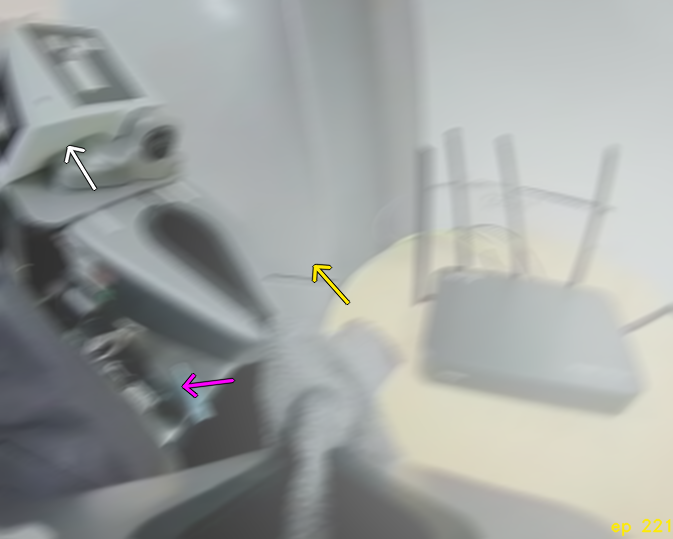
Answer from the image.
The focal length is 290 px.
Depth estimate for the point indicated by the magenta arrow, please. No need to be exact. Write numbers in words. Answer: fifty-eight centimetres
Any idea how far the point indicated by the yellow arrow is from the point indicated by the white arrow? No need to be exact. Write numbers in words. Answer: forty-four centimetres
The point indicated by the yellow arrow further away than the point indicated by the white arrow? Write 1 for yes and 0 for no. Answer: 1
